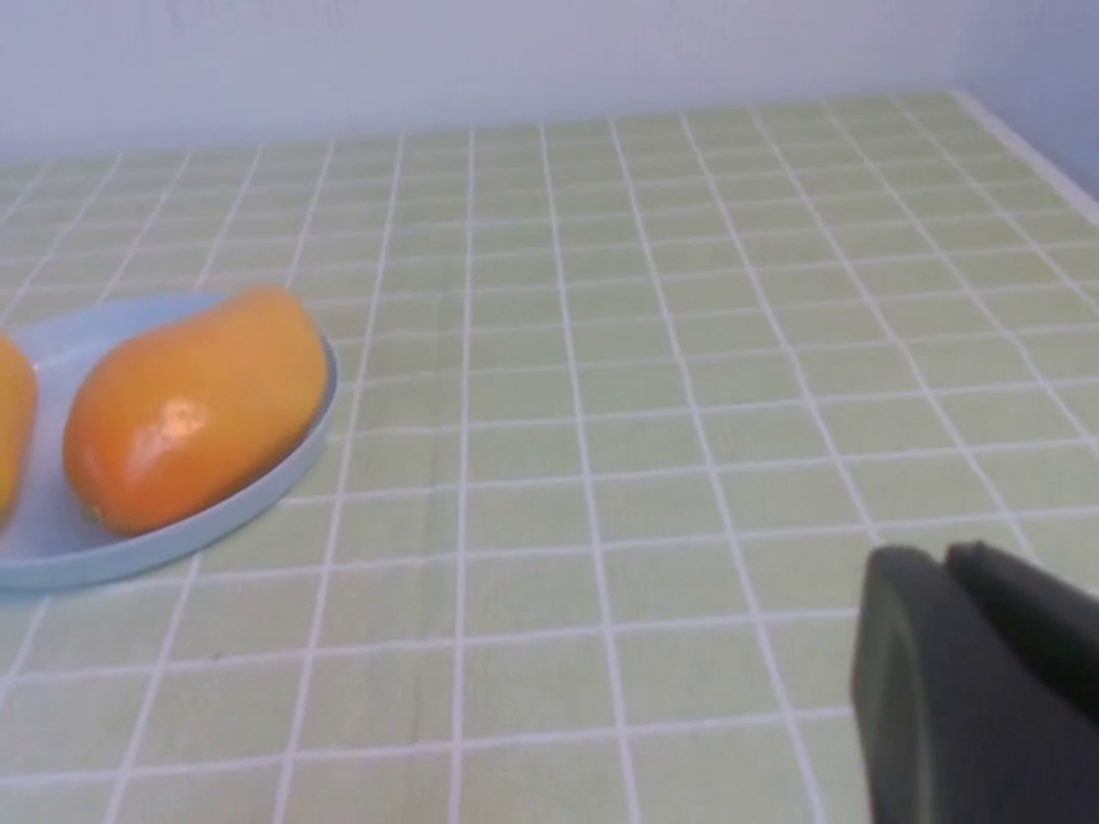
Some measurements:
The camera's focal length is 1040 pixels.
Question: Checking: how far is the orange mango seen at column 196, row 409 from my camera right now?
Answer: approx. 38.2 centimeters

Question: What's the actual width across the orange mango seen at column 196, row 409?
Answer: approx. 7.1 centimeters

